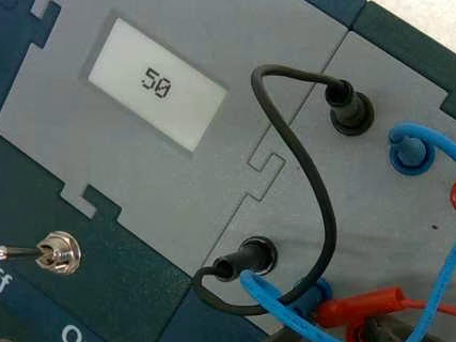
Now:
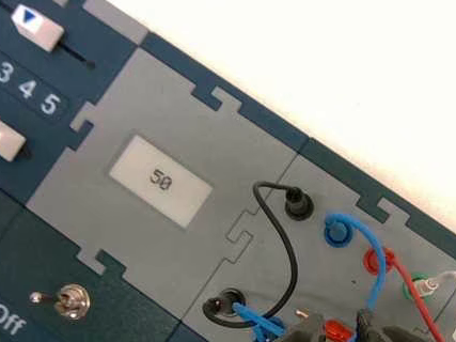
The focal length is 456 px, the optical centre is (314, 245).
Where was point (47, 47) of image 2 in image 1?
out of view
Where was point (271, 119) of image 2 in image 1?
out of view
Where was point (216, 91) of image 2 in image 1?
out of view
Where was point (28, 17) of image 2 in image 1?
out of view
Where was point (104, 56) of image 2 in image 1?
out of view
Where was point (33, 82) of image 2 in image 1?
out of view
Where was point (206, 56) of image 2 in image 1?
out of view
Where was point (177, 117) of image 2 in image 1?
out of view
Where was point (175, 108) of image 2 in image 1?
out of view
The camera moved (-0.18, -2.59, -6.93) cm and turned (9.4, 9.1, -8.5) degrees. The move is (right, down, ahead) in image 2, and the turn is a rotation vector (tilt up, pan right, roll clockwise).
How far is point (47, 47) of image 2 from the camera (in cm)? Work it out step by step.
In image 1: out of view, so can't triangulate
Depth by eye ≈ 23.4 cm
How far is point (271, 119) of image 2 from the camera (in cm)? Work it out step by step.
In image 1: out of view, so can't triangulate
Depth by eye ≈ 23.2 cm
